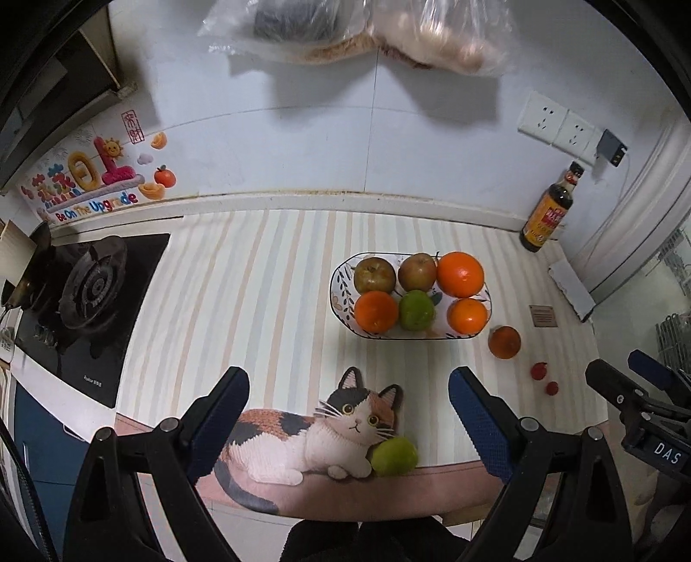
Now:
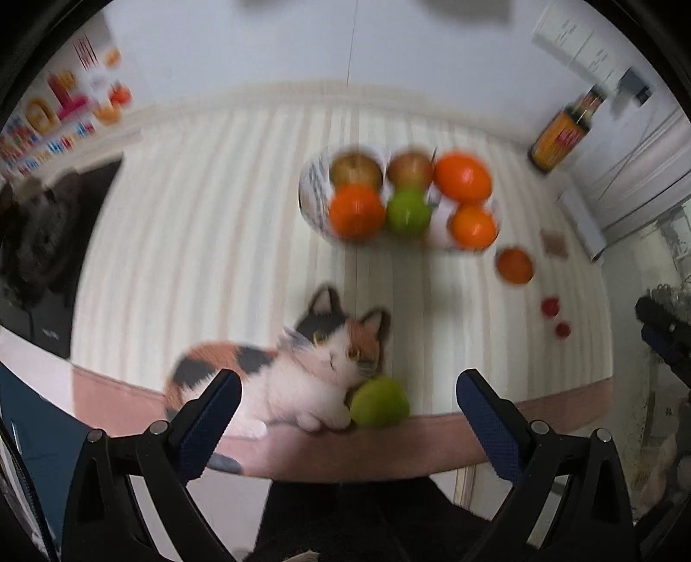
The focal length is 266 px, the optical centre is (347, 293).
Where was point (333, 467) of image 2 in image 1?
[356, 508]
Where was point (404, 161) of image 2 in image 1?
[412, 267]
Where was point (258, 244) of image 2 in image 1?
[297, 333]
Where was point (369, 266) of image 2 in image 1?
[386, 352]
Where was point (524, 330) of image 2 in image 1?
[515, 393]
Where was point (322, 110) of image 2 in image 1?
[344, 216]
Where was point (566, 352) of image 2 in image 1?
[557, 407]
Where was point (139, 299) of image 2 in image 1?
[191, 368]
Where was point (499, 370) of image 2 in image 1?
hidden
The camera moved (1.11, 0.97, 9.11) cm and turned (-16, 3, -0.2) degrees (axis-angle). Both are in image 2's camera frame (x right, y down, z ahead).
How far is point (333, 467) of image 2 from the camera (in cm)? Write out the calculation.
Same point in image 1: (356, 508)
Lens distortion: too large to triangulate
Estimated depth ≈ 25.5 cm
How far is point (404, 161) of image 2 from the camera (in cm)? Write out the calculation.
Same point in image 1: (412, 267)
Lens distortion: too large to triangulate
Estimated depth ≈ 28.8 cm
